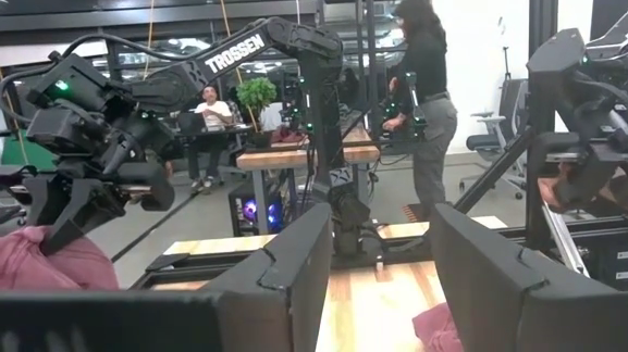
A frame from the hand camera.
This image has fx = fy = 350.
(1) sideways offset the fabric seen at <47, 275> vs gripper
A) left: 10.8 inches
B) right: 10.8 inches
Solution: A
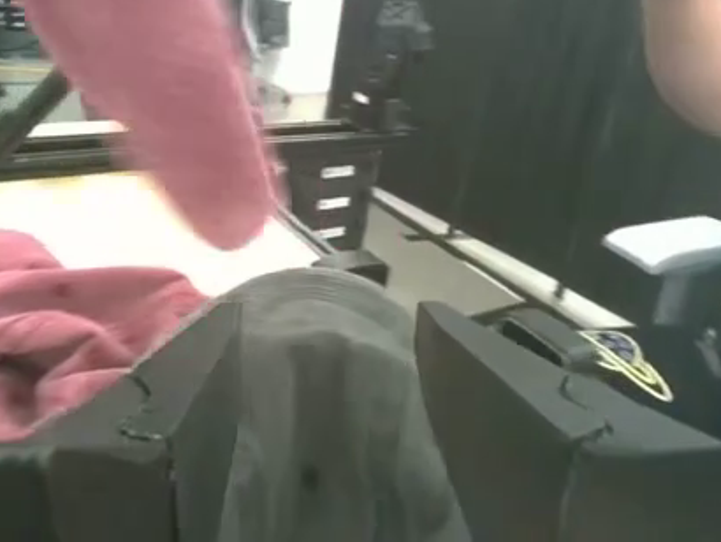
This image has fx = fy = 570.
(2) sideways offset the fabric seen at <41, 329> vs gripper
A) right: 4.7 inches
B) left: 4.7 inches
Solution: B
